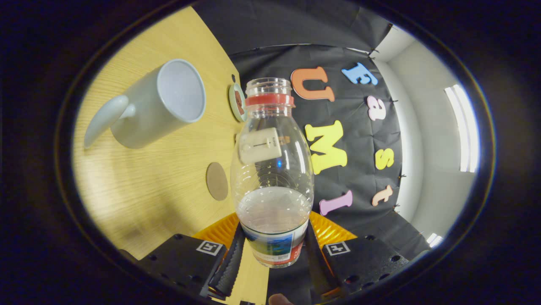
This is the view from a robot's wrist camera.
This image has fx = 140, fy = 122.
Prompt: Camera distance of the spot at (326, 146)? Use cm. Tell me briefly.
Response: The spot at (326, 146) sits 85.3 cm from the camera.

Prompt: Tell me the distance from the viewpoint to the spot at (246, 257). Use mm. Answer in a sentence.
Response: The camera is separated from the spot at (246, 257) by 355 mm.

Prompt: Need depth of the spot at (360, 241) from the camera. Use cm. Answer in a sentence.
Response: The camera is separated from the spot at (360, 241) by 6.4 cm.

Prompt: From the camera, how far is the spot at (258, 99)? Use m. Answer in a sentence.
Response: From the lens, the spot at (258, 99) is about 0.083 m away.

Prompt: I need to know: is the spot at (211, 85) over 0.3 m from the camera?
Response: Yes

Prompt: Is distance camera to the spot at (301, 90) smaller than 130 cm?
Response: Yes

